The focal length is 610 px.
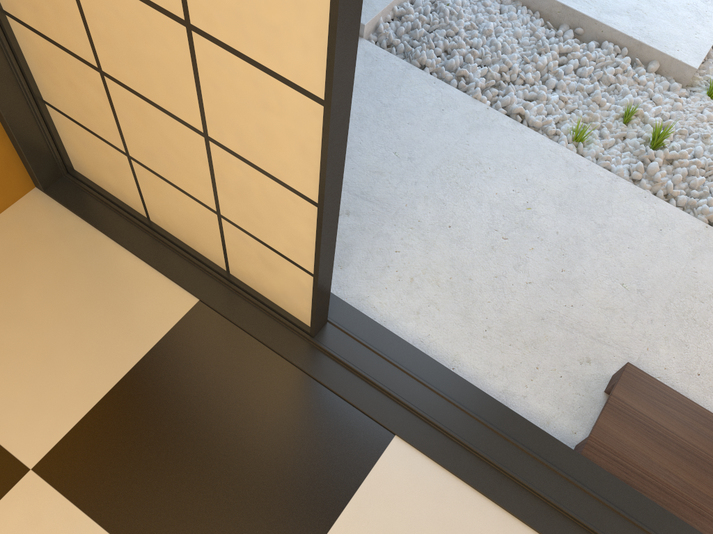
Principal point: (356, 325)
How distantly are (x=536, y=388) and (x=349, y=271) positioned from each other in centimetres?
68

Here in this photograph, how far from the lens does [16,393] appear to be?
155cm

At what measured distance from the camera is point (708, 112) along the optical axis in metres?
2.51

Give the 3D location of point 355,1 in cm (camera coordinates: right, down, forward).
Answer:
(0, -45, 85)

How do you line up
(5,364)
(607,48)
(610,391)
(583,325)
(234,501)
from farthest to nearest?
(607,48)
(583,325)
(610,391)
(5,364)
(234,501)

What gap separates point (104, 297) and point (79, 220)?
11.1 inches

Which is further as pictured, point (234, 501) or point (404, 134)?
point (404, 134)

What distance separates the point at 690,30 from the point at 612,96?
1.83ft

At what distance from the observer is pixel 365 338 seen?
1711mm

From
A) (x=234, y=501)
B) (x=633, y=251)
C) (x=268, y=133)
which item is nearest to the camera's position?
(x=268, y=133)

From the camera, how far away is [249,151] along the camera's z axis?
1.23 metres

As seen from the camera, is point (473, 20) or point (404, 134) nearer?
point (404, 134)

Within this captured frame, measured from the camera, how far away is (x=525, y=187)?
7.28 feet

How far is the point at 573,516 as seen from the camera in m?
1.52

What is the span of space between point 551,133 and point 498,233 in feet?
1.87

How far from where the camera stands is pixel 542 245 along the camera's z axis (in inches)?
82.7

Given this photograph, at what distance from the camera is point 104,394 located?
5.15 feet

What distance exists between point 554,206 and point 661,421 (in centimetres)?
85

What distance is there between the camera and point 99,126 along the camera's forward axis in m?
1.55

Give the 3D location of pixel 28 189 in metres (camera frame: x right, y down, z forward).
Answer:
(-0.98, -0.41, 1.84)

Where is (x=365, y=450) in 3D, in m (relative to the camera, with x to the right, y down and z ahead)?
(0.02, 0.32, 1.57)

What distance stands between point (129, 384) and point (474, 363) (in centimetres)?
98

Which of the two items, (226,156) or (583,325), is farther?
(583,325)
